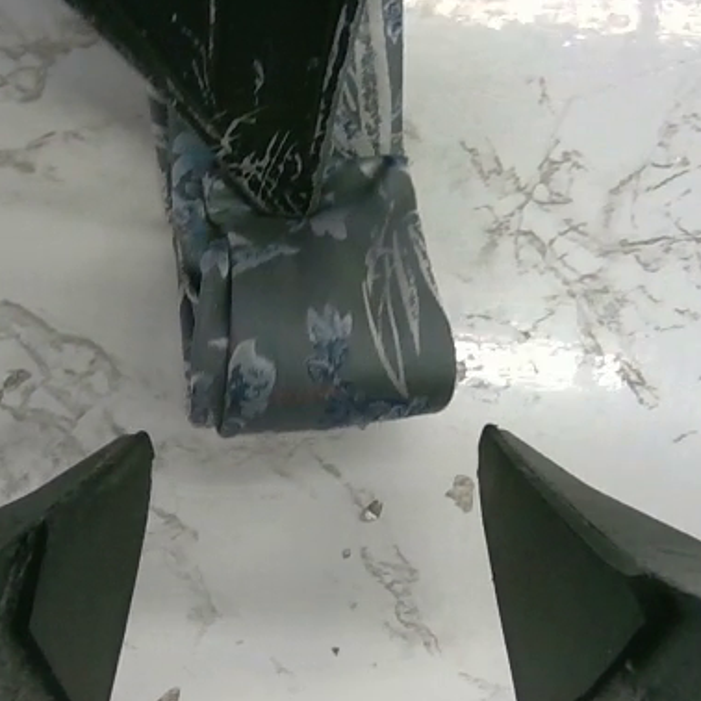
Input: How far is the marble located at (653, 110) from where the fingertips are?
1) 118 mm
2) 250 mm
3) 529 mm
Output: 1)
